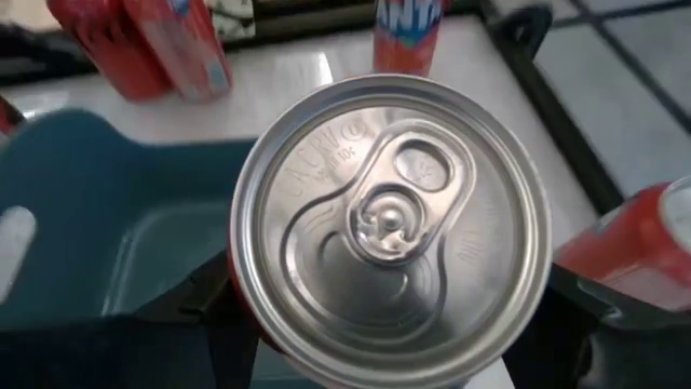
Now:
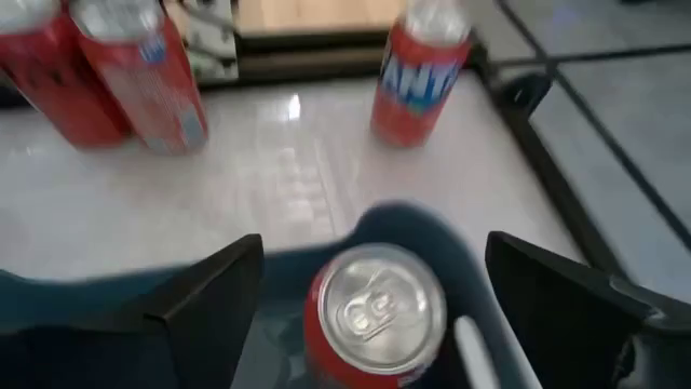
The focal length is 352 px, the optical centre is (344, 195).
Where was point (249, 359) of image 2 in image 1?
hidden
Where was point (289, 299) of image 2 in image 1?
hidden
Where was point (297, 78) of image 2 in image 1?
[307, 33]
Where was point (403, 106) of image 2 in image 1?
[395, 41]
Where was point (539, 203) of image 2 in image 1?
[532, 126]
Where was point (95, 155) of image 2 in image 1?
[143, 106]
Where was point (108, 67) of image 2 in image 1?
[146, 21]
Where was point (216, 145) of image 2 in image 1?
[239, 93]
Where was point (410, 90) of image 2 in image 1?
[399, 24]
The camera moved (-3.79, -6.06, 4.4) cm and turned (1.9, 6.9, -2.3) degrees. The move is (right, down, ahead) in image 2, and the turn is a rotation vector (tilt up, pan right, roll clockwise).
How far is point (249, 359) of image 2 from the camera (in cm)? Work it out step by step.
Match in image 1: hidden, so can't triangulate
Estimated depth: about 24.7 cm
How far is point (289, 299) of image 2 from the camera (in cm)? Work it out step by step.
Match in image 1: hidden, so can't triangulate
Estimated depth: about 25.9 cm
